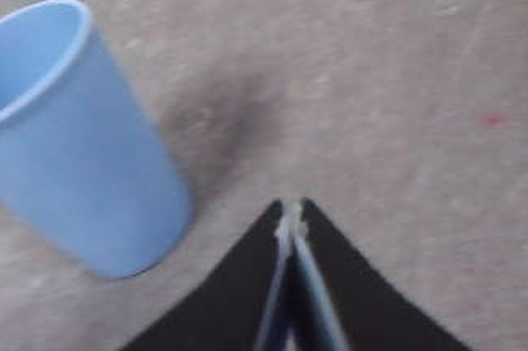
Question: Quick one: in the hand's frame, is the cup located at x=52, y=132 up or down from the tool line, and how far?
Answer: down: 0.043 meters

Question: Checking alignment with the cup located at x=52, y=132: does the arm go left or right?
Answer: left

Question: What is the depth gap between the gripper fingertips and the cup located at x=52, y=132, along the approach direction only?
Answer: 0.127 meters

